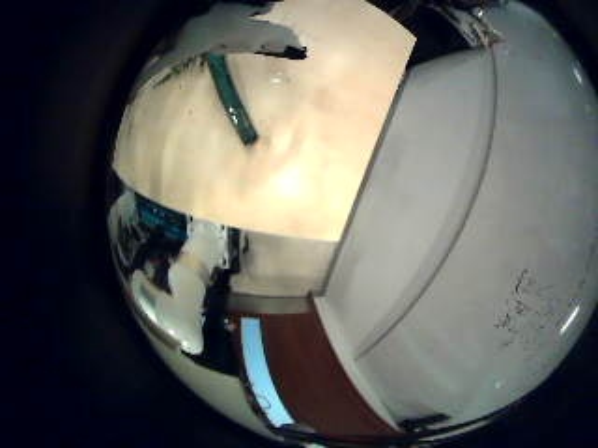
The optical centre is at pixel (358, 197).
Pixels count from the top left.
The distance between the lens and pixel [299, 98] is 24.7 cm.
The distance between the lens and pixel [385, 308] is 71.4 cm.
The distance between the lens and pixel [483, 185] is 45.7 cm.
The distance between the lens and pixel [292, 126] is 26.2 cm.
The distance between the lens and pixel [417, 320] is 53.1 cm.
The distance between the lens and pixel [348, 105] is 30.1 cm.
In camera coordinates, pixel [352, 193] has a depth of 38.7 cm.
